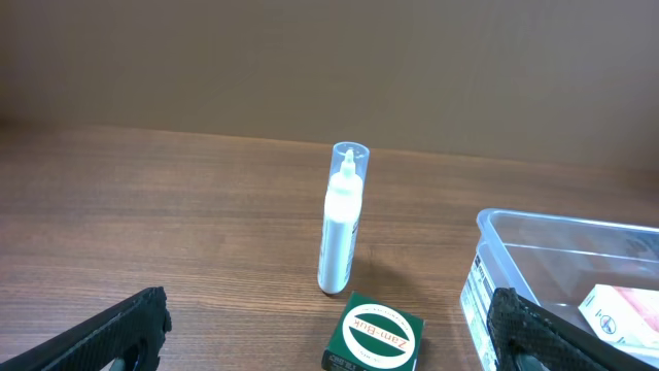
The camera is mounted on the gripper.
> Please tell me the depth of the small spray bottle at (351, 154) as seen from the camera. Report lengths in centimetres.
27.1cm
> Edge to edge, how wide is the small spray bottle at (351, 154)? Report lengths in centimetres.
2.8cm
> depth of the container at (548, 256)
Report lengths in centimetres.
30.8cm
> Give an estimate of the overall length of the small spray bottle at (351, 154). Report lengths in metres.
0.142m
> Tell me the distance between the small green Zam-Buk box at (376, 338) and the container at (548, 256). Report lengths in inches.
7.2in
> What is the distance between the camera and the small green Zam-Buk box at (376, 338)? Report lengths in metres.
0.254m
